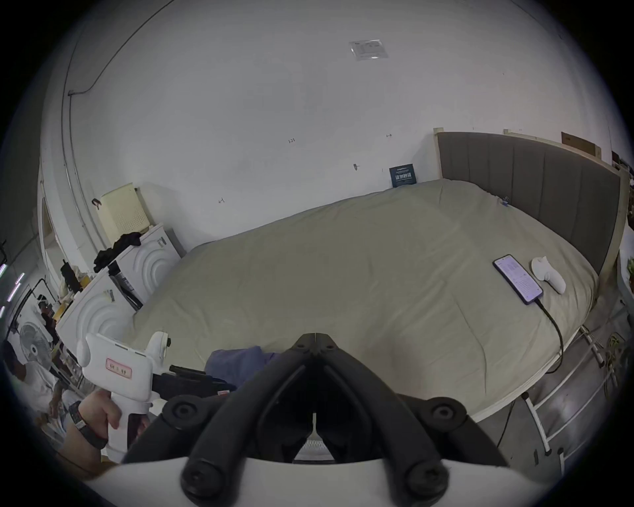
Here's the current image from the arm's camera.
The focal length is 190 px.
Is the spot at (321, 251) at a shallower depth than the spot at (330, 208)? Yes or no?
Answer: Yes.
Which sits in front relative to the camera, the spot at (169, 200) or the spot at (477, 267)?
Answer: The spot at (477, 267).
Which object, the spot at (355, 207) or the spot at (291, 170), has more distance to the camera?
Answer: The spot at (291, 170).
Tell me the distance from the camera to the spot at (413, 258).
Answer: Approx. 19 in.
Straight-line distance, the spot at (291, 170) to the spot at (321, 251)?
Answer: Approx. 28 in.
